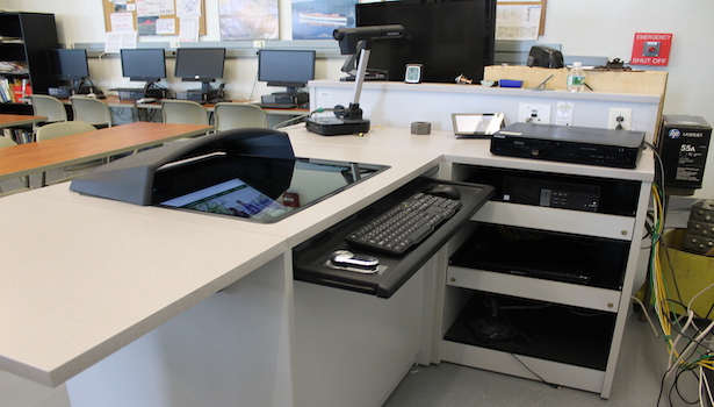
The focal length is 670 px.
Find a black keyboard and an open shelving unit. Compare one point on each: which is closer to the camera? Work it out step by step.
Black keyboard: at (404, 225), depth ≈ 218.2 cm
Open shelving unit: at (545, 278), depth ≈ 271.8 cm
Compare the depths: 218.2 < 271.8
Answer: black keyboard
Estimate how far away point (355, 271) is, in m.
1.980
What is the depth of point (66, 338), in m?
1.634
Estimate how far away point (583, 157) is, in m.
2.540
